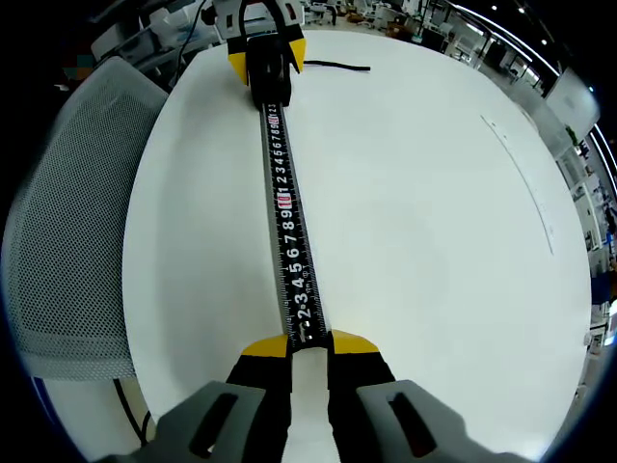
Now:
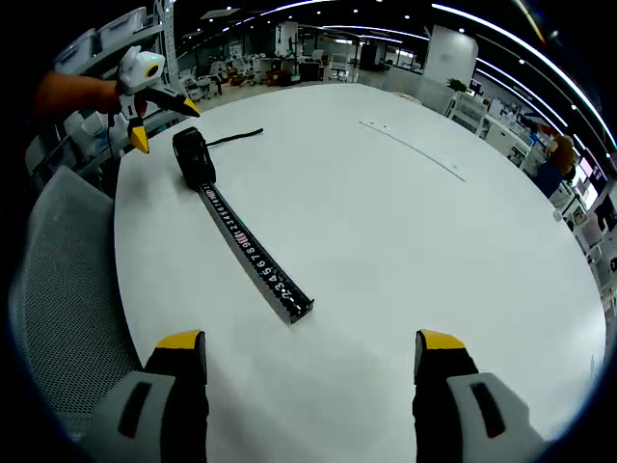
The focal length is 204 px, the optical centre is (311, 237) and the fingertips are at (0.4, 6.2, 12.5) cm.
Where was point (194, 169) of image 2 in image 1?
[264, 82]
